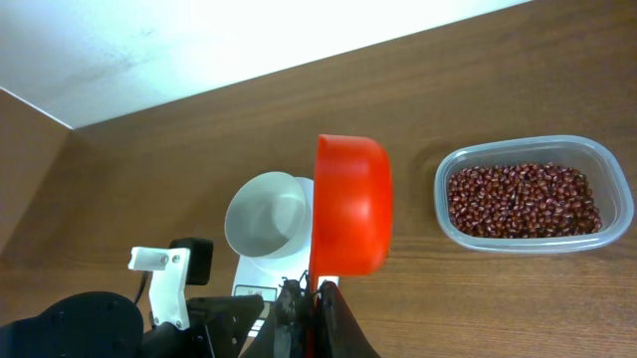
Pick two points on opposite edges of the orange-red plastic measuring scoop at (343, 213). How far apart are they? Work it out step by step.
True size ~ 2.4 cm
Opposite edges: (313, 212), (391, 216)
Apparent size = sqrt((391 - 313)**2 + (216 - 212)**2) = 78 px
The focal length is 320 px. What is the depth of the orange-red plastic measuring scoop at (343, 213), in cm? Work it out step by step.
Depth = focal length * true size / apparent size = 320 * 2.4 / 78 = 9.8 cm
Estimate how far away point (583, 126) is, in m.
0.394
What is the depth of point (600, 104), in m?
0.399
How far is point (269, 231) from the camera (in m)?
0.451
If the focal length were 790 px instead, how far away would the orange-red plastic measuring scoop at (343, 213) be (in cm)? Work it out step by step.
Depth = focal length * true size / apparent size = 790 * 2.4 / 78 = 24.3 cm
